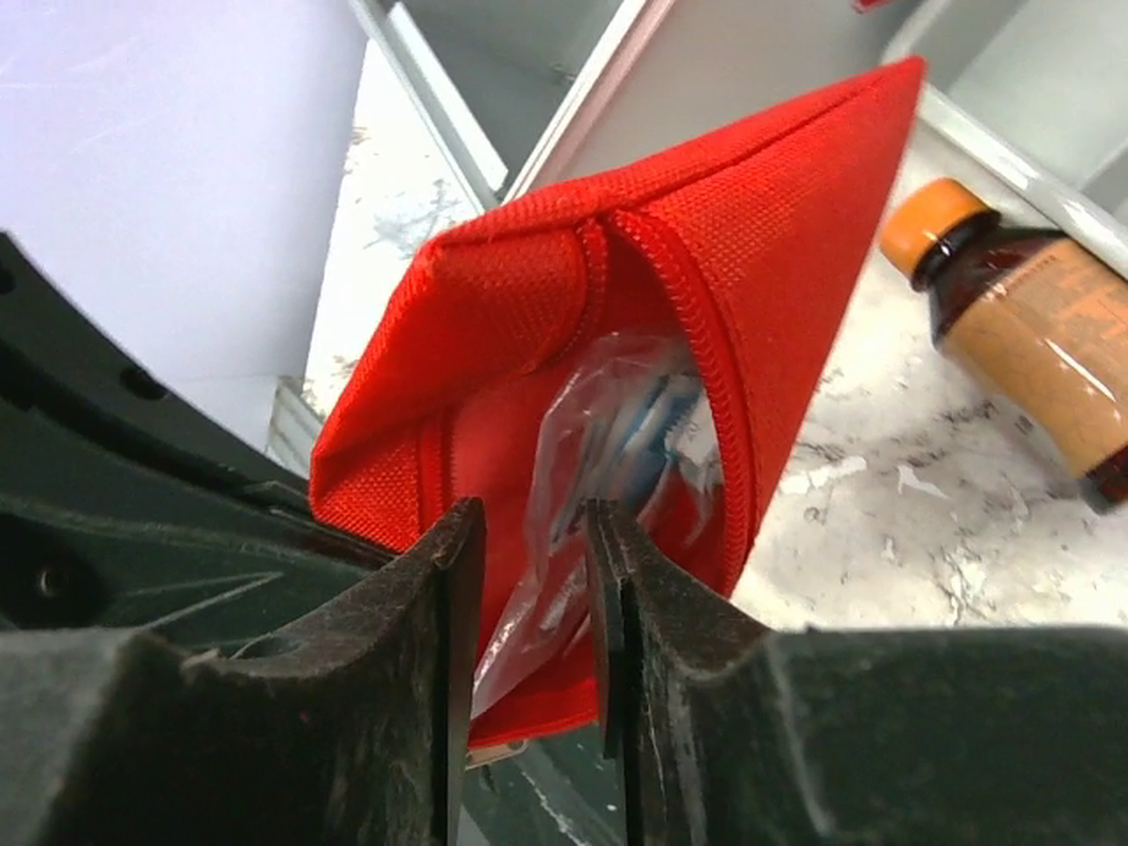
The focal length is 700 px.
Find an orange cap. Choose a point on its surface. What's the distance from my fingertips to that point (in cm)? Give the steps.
Where the fingertips would meet: at (535, 511), depth: about 14.9 cm
Orange cap: at (942, 203), depth: about 19.6 cm
Forward = object depth - fingertip depth = 19.6 - 14.9 = 4.7 cm
Right of the fingertips: about 11.4 cm
Down from the fingertips: about -8.2 cm
Total distance = sqrt(forward^2 + right^2 + down^2) = sqrt(4.7^2 + 11.4^2 + (-8.2)^2) = 14.8 cm
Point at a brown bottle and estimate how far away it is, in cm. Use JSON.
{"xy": [1028, 309], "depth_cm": 17.2}
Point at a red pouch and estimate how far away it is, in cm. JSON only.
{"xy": [730, 238], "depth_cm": 11.2}
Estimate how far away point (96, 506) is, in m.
0.128
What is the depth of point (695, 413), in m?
0.144
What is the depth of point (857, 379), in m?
0.248
